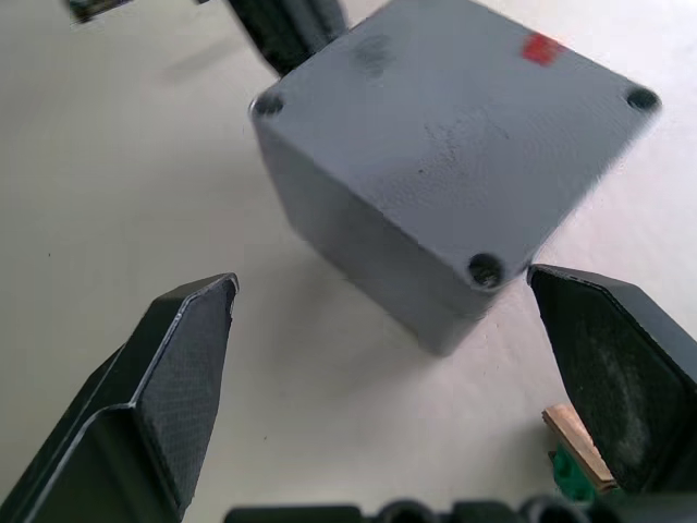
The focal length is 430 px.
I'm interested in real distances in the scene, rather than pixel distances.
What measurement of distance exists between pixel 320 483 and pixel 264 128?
0.102 metres

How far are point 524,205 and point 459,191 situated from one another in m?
0.015

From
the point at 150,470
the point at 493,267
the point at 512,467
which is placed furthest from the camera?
the point at 512,467

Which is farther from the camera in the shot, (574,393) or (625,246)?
(625,246)

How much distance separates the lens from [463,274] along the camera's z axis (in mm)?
89

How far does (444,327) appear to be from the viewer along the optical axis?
0.115 m

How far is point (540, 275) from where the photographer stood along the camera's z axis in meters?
0.101

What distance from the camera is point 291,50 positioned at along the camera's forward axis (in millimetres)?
136

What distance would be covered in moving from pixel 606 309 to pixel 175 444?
0.245ft

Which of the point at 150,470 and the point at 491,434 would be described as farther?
the point at 491,434

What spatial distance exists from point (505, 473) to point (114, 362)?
4.51 inches

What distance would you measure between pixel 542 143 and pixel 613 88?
0.026m

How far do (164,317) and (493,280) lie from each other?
63 millimetres

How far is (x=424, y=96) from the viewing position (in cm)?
10.9

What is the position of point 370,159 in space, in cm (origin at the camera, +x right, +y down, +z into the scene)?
(0.5, -2.4, 10.2)

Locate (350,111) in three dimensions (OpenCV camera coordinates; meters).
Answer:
(0.000, -0.037, 0.108)

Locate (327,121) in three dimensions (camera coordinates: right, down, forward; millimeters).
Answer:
(-5, -34, 107)

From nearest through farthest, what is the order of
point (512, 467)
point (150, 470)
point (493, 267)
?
point (150, 470), point (493, 267), point (512, 467)

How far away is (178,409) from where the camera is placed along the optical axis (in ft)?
0.224

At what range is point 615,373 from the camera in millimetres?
71

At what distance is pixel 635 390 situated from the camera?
0.066 m

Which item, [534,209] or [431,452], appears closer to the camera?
[534,209]

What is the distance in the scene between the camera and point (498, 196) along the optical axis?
96 millimetres
